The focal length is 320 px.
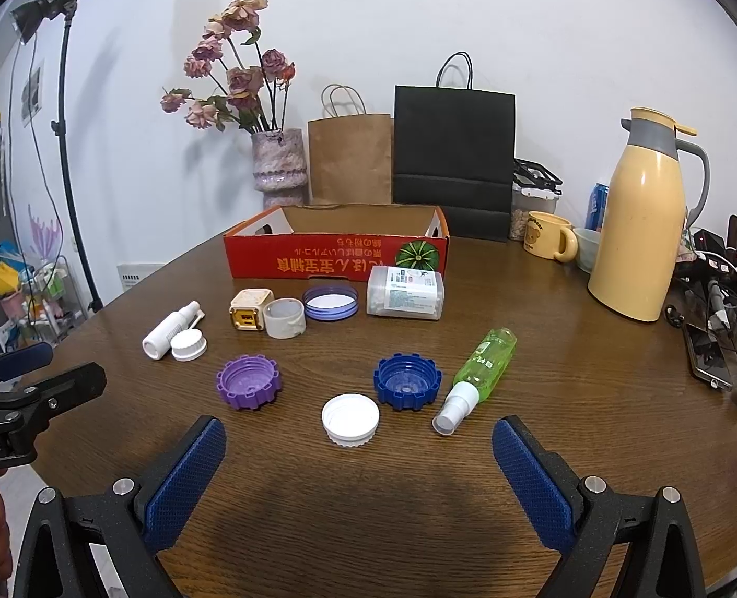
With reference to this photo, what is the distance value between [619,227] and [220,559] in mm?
559

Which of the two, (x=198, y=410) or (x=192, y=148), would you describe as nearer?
(x=198, y=410)

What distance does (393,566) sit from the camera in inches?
5.10

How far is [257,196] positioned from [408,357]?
751 millimetres

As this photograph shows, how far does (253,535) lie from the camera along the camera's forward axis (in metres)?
0.143

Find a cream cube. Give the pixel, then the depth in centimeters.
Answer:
[248, 310], 32.8 centimeters

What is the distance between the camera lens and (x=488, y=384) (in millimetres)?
231

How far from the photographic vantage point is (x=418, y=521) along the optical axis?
0.156m

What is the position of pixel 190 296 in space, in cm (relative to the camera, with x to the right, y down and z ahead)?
(-26.5, -0.7, 42.7)

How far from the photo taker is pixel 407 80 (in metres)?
0.626

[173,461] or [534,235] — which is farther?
[534,235]

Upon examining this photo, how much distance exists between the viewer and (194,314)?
0.351m

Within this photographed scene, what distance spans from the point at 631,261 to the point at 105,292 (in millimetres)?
1869

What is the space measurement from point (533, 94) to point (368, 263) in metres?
0.607

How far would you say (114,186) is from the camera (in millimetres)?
909

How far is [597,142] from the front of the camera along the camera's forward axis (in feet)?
1.898

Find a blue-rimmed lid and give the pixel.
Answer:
(331,303)

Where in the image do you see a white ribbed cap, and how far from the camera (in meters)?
(188, 345), 0.289 meters

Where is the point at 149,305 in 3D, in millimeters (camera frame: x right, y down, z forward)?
(-333, 3, 408)

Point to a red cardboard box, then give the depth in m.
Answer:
[336, 261], 0.440 m

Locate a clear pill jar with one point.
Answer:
[405, 292]

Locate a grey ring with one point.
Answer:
(285, 318)

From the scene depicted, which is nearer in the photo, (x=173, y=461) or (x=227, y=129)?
(x=173, y=461)
